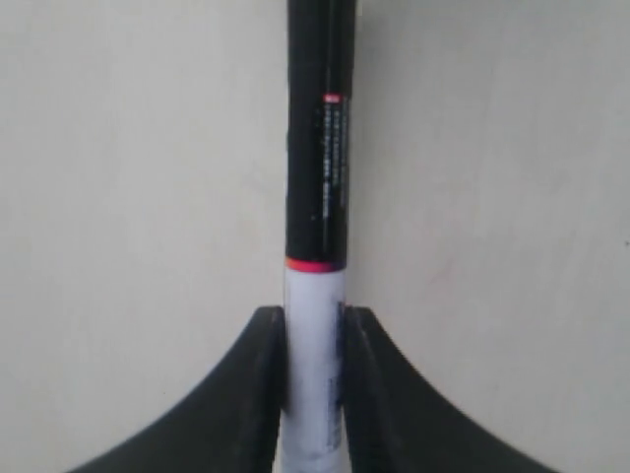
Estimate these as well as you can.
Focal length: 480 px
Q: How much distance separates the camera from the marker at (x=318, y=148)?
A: 3.8 inches
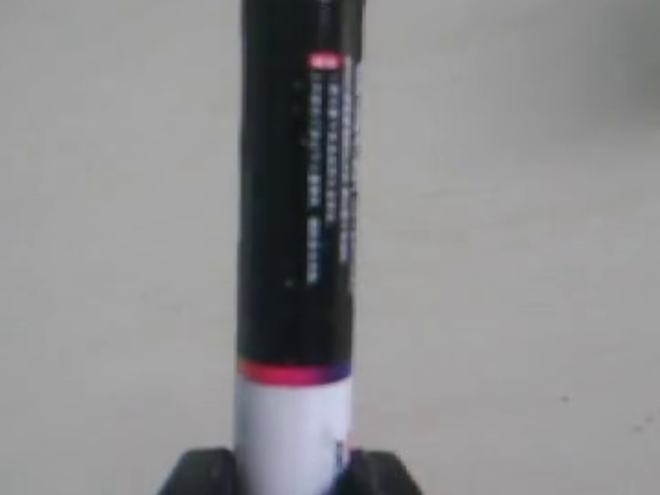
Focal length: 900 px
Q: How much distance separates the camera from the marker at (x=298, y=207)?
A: 3.9 inches
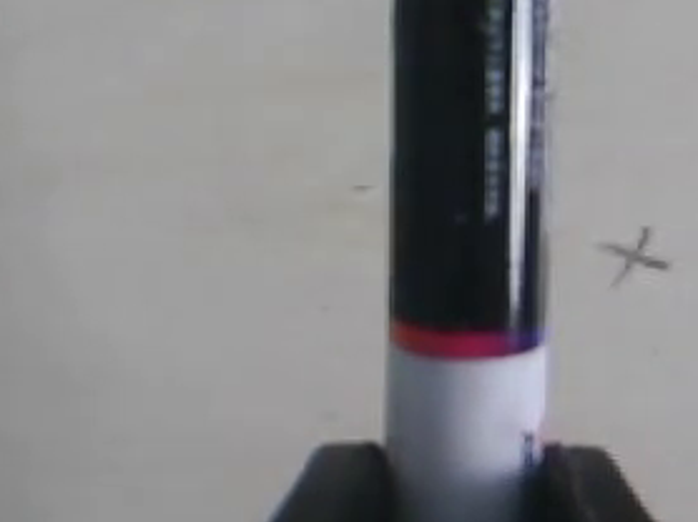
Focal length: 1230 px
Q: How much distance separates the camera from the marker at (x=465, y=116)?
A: 3.8 inches
